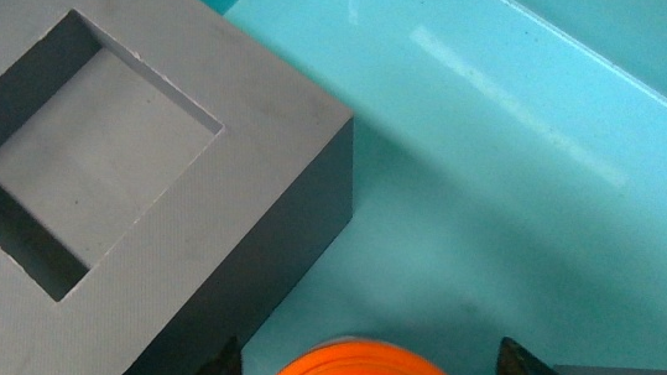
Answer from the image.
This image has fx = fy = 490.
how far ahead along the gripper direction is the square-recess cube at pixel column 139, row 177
0.035 m.
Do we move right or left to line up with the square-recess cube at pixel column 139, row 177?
Left, I think.
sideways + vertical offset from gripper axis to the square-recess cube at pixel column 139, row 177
It's 0.052 m to the left and 0.023 m up in the gripper's frame.
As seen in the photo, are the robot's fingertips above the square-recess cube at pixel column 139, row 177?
No.
